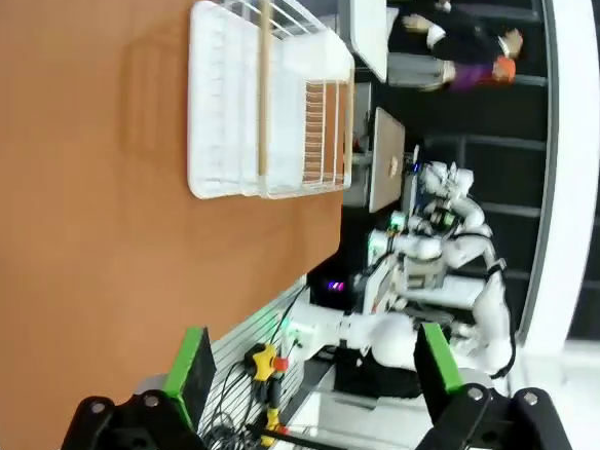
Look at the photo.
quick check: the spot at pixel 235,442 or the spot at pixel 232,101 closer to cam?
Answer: Checking the spot at pixel 235,442 against the spot at pixel 232,101, the one with less depth is the spot at pixel 232,101.
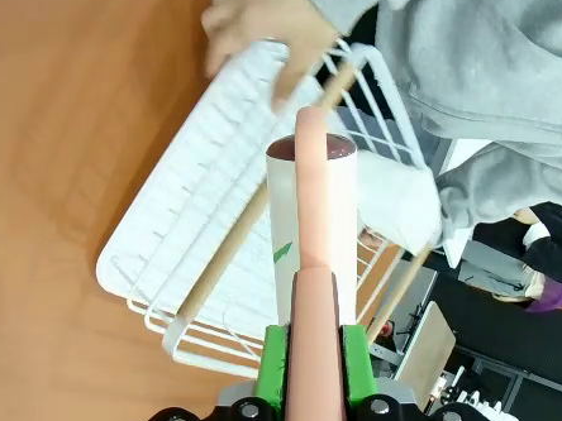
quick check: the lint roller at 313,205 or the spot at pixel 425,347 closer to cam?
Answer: Checking the lint roller at 313,205 against the spot at pixel 425,347, the one with less depth is the lint roller at 313,205.
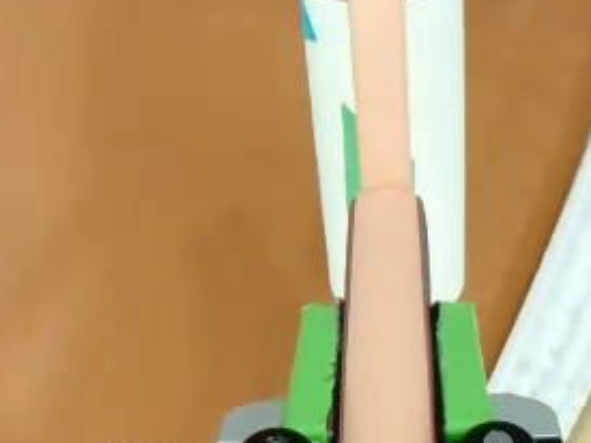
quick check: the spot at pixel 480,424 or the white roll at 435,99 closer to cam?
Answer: Checking the spot at pixel 480,424 against the white roll at 435,99, the one with less depth is the spot at pixel 480,424.
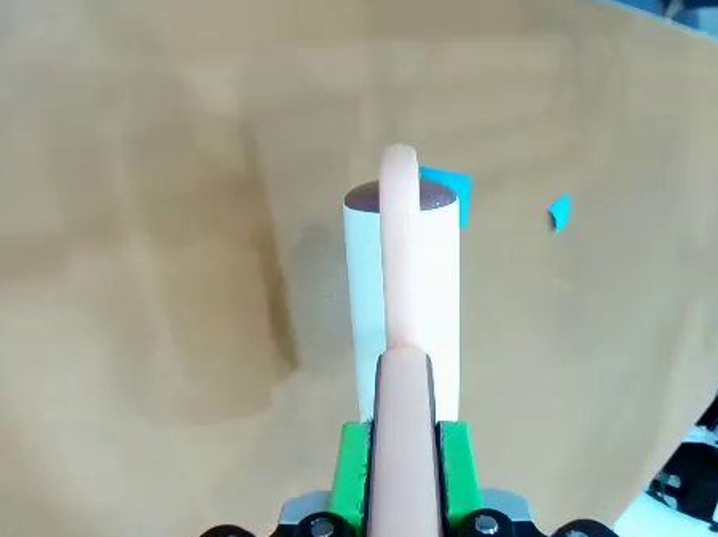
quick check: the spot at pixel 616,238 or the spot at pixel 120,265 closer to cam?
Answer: Checking the spot at pixel 616,238 against the spot at pixel 120,265, the one with less depth is the spot at pixel 120,265.
